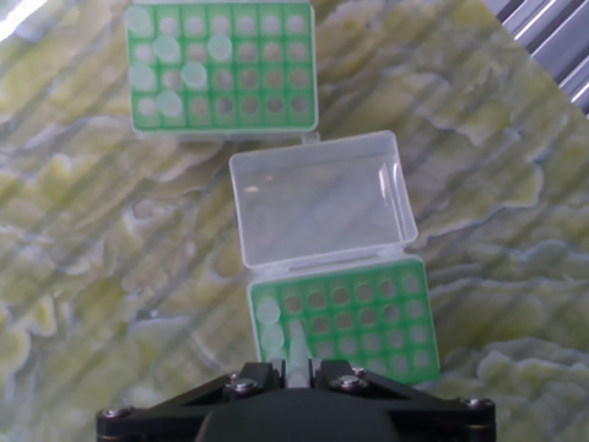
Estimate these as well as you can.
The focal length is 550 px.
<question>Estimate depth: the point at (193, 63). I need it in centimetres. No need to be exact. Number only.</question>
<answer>36</answer>
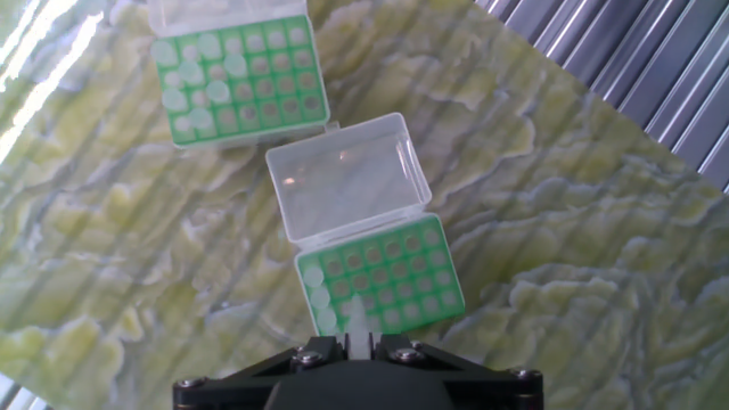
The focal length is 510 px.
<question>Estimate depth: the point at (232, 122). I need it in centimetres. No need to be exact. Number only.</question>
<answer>40</answer>
